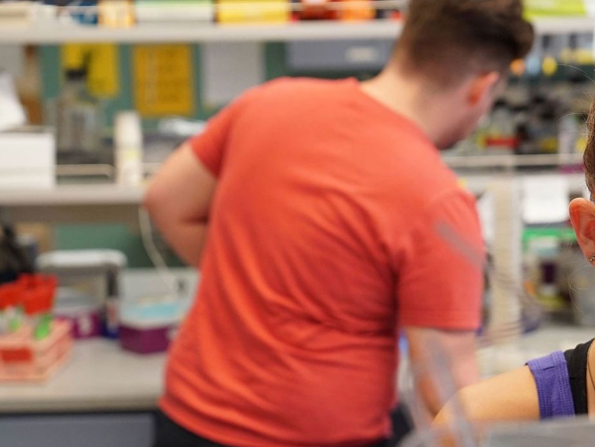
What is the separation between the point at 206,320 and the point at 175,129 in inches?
41.5

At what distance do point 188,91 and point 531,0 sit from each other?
47.8 inches

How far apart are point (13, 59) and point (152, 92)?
50 centimetres

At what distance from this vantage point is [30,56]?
2680mm

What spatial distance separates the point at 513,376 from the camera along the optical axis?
63cm

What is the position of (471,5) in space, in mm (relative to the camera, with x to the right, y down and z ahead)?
(308, -386, 1611)

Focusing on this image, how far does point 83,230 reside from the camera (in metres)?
3.91

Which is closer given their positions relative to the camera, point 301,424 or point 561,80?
point 301,424

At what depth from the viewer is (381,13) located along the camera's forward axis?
8.24 ft

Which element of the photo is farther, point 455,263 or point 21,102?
point 21,102

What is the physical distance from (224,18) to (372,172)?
109cm

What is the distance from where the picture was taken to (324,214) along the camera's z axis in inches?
60.0

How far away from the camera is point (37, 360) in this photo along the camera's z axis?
83.9 inches

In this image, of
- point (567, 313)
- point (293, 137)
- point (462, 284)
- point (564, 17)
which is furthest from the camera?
point (564, 17)

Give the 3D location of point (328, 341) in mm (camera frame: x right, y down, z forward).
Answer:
(53, 201, 1547)

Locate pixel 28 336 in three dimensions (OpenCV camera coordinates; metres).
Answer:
(-0.63, 0.27, 2.13)

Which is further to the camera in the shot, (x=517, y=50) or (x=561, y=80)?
(x=561, y=80)

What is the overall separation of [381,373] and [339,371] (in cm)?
8

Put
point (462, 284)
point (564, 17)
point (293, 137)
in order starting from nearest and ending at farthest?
point (462, 284) < point (293, 137) < point (564, 17)

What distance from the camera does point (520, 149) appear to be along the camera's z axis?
8.40 ft

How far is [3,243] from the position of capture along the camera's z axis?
263 centimetres

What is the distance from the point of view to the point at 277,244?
1.56 metres

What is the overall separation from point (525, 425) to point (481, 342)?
259mm
